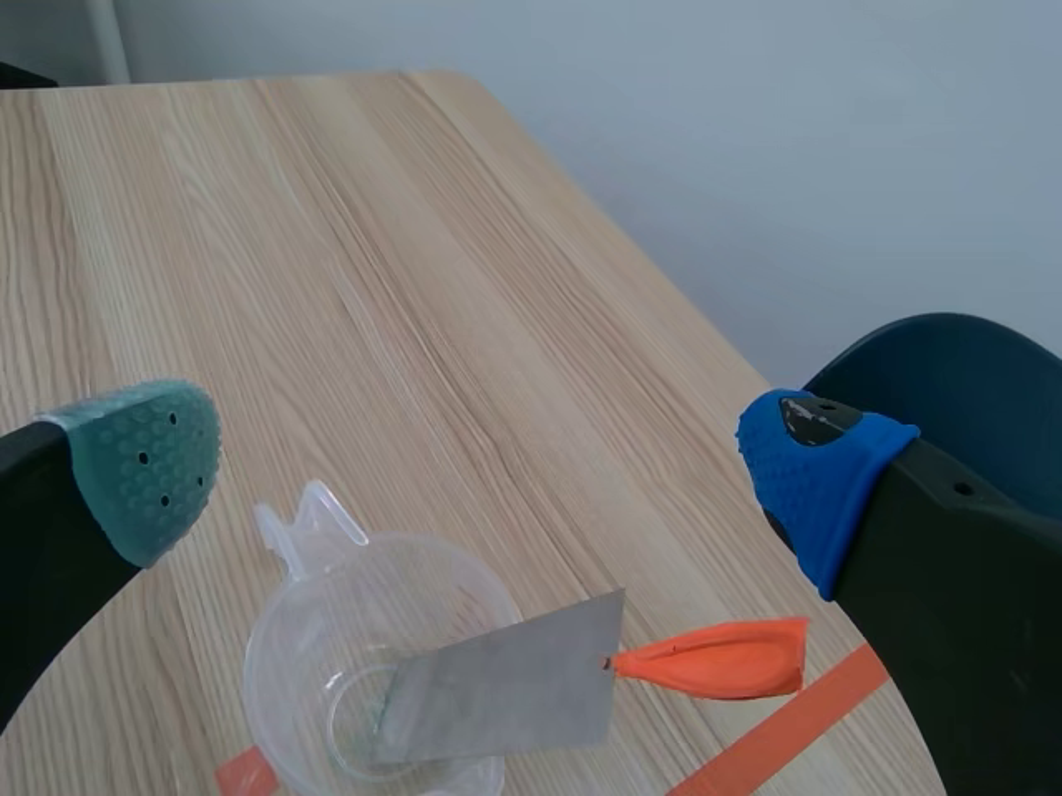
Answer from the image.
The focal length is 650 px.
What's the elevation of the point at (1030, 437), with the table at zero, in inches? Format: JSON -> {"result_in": 1.5}
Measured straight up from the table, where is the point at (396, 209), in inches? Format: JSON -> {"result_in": 0.0}
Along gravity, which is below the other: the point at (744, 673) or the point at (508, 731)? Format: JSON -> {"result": "point at (508, 731)"}
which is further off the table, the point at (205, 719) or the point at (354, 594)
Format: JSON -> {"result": "point at (354, 594)"}
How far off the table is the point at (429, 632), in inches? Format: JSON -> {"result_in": 1.3}
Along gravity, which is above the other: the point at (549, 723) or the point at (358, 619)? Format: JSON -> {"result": "point at (549, 723)"}
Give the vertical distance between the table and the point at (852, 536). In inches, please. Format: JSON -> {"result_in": 9.5}
